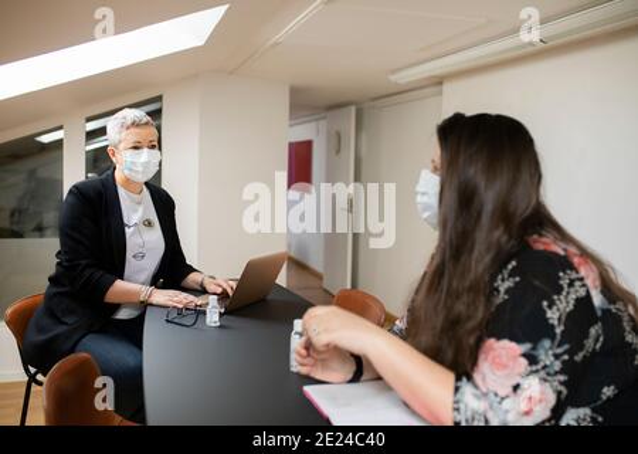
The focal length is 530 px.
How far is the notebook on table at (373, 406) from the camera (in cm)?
114.6
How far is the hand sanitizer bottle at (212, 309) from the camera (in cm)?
172.9
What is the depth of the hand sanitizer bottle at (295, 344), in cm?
133.4
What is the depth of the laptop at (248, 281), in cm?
195.3
